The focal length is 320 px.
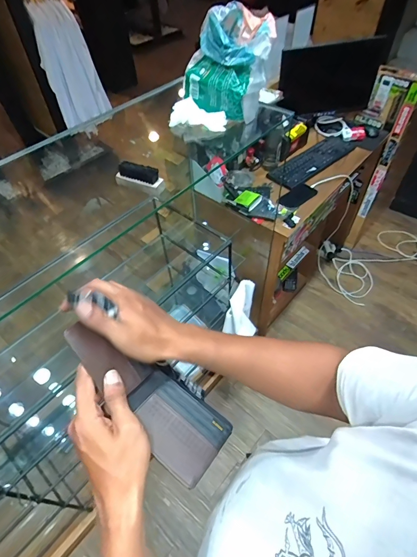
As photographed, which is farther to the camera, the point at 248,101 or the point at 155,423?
the point at 248,101

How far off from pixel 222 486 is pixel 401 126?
5.826ft

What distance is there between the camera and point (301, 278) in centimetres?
188.6

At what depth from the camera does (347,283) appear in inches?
74.94

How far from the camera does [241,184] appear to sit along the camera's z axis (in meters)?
1.303

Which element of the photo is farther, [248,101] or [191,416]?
[248,101]

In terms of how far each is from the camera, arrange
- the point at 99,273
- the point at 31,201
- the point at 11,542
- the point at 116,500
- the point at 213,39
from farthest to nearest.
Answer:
the point at 31,201
the point at 99,273
the point at 11,542
the point at 213,39
the point at 116,500

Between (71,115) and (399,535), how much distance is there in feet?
8.728

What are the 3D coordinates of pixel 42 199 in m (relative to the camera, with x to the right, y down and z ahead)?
(-1.333, -0.631, 2.607)

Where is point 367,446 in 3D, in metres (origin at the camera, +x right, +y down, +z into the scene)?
(0.140, 0.148, 0.286)

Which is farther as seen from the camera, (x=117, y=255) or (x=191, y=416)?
(x=117, y=255)

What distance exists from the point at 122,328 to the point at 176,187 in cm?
98.5

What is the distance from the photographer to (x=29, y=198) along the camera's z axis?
253.4cm

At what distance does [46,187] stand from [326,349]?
107.59 inches

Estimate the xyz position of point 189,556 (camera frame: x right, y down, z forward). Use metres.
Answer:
(-0.069, 1.015, 1.186)

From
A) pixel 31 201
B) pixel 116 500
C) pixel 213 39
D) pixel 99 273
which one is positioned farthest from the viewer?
pixel 31 201

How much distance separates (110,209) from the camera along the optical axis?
86.42 inches

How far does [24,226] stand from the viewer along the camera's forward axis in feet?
7.070

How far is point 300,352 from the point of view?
42.8 centimetres

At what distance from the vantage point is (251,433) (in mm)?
1445

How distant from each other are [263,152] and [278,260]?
0.487 m

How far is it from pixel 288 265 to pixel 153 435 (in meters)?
1.359

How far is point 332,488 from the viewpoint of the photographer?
0.276m
